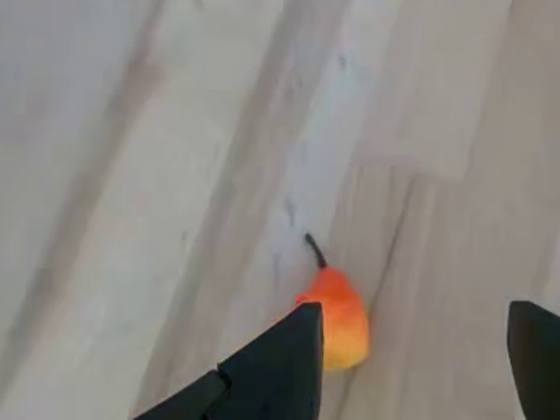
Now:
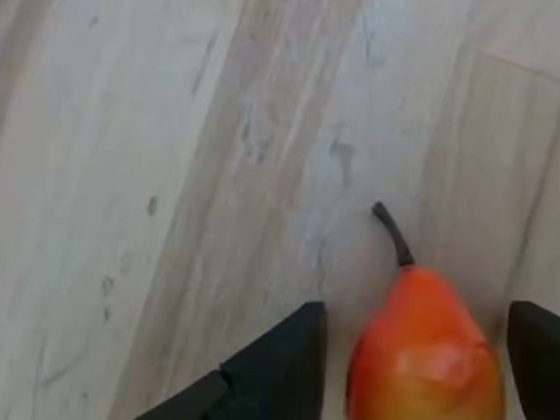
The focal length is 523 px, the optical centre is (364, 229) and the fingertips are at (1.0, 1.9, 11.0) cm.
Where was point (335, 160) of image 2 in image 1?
[285, 210]
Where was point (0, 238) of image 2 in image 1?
[97, 256]
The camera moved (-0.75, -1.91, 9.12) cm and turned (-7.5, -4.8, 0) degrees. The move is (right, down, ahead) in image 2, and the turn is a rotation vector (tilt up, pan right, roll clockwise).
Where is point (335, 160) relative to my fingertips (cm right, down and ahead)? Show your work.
Match in image 1: (285, 210)
Lens distortion: small
With the camera's turn undone = (285, 210) rotated by (7.5, 4.8, 0) degrees = (329, 141)
Parallax in y = 141 - 160 = -19 px
Pixels from centre = 141 - 229 = -88 px
Depth = (focal length · move down - pixels from centre · move ahead) / parallax = (523 · (-1.91) - (-88) · 9.12) / (-19) = (-998.93 - (-802.56)) / (-19) = -196.37 / (-19) = 10.3 cm
Right of the camera = (x - centre x) · depth / focal length = (335 - 364) · 10.3 / 523 = -0.6 cm
Down from the camera = (y - centre y) · depth / focal length = (160 - 229) · 10.3 / 523 = -1.4 cm
From the fingertips = (right, down, depth) - fingertips = (-0.6, -1.4, 10.3) - (1.0, 1.9, 11.0) = (-1.6, -3.3, -0.7) cm
If I closed now, would that point be between the fingertips? no
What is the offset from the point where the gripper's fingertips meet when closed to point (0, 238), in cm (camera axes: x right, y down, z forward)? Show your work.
Match in image 1: (97, 256)
Lens distortion: small
With the camera's turn undone = (97, 256) rotated by (7.5, 4.8, 0) degrees = (150, 188)
Parallax in x = 150 - 0 = 150 px
Pixels from centre = 150 - 364 = -214 px
Depth = (focal length · move right - pixels from centre · move ahead) / parallax = (523 · (-0.75) - (-214) · 9.12) / 150 = (-392.25 - (-1951.68)) / 150 = 1559.43 / 150 = 10.4 cm
Right of the camera = (x - centre x) · depth / focal length = (0 - 364) · 10.4 / 523 = -7.2 cm
Down from the camera = (y - centre y) · depth / focal length = (238 - 229) · 10.4 / 523 = 0.2 cm
From the fingertips = (right, down, depth) - fingertips = (-7.2, 0.2, 10.4) - (1.0, 1.9, 11.0) = (-8.2, -1.7, -0.6) cm
If I closed now, would that point be between the fingertips? no
